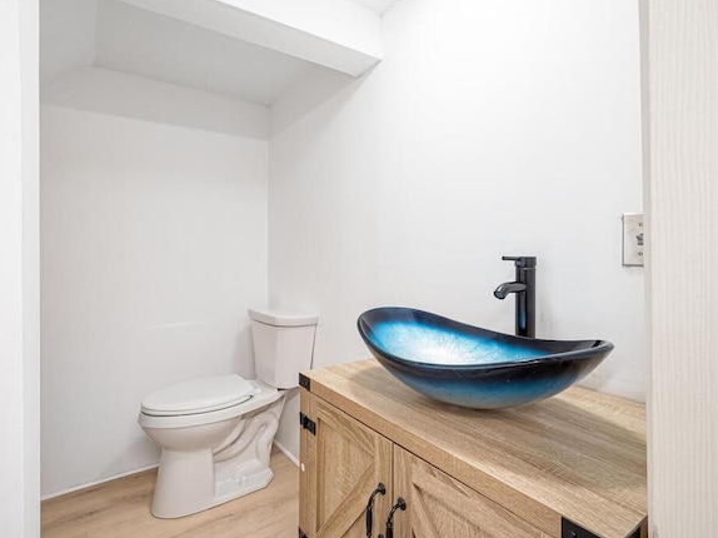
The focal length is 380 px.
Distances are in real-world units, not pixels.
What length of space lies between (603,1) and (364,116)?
0.93 m

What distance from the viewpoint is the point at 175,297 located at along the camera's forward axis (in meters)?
2.17

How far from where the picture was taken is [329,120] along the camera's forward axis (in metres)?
1.85

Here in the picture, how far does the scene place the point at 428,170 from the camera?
4.42 feet

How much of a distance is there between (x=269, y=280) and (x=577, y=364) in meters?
2.05

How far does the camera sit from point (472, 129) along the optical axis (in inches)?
47.3

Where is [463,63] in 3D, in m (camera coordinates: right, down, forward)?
(0.34, -0.67, 1.22)

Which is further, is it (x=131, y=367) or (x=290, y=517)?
(x=131, y=367)

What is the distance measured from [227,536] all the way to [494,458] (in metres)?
1.48

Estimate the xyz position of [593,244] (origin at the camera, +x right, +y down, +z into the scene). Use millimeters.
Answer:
(579, -61, 939)

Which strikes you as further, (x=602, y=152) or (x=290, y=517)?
(x=290, y=517)

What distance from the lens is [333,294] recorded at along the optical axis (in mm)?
1853

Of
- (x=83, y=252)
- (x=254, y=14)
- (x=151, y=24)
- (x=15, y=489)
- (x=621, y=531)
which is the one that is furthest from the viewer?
(x=83, y=252)

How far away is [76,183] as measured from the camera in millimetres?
1880

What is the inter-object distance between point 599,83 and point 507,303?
1.99 ft

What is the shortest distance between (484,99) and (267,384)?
68.1 inches

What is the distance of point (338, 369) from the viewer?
113 cm

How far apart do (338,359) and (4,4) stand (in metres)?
1.58

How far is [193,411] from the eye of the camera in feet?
5.45

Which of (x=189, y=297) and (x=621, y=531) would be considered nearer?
(x=621, y=531)

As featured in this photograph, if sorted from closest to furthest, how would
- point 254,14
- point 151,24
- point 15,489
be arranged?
point 15,489 → point 254,14 → point 151,24

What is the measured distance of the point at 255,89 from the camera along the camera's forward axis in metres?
2.20

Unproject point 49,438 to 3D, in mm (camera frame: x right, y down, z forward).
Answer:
(-1514, 827, 1848)
